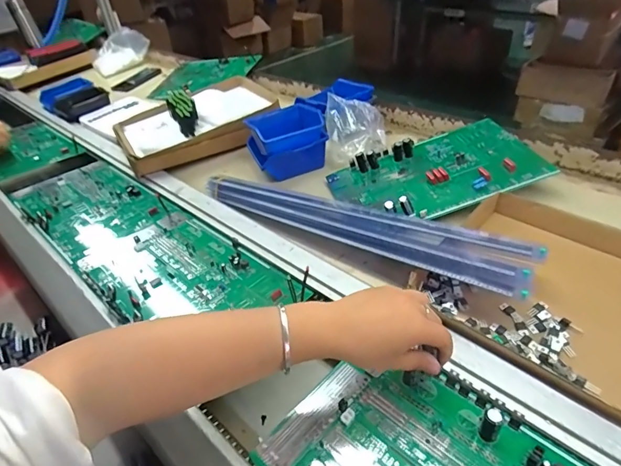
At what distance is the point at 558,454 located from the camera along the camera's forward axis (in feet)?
1.094

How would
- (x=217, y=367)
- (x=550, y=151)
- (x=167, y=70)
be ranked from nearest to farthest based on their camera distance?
(x=217, y=367)
(x=550, y=151)
(x=167, y=70)

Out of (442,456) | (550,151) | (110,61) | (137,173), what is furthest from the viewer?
(110,61)

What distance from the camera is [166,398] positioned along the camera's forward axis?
308mm

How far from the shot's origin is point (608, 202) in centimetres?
58.0

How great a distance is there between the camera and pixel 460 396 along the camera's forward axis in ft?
1.264

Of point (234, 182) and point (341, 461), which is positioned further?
point (234, 182)

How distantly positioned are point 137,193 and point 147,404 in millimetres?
531

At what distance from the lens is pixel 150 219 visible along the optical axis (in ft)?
2.240

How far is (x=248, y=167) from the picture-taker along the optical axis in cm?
84.0

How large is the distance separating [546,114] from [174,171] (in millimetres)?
2387

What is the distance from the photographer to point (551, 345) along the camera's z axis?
0.416m

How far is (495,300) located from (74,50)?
1.867m

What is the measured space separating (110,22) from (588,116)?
9.251 feet

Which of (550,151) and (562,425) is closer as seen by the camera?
(562,425)

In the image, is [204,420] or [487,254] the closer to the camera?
[204,420]

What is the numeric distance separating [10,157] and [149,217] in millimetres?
582

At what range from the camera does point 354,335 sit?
331 millimetres

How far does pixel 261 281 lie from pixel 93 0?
8.275 feet

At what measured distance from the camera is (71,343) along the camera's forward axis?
12.12 inches

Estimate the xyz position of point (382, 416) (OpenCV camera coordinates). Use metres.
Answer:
(0.067, 0.172, 0.374)

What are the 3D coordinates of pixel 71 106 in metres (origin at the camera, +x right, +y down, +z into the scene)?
(-0.694, -0.365, 1.158)

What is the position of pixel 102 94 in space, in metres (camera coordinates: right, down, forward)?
(-0.603, -0.401, 1.159)
